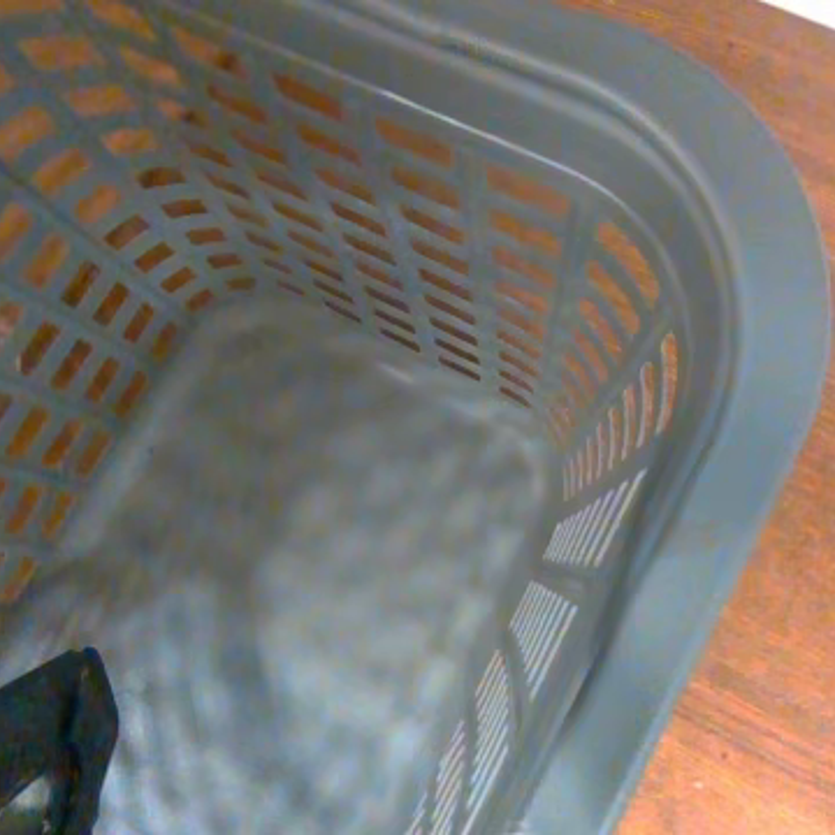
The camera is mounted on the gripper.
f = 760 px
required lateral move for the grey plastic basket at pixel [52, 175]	left
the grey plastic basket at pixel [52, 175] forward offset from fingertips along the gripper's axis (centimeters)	24
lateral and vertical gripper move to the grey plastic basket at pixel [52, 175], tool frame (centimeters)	left 17 / up 3
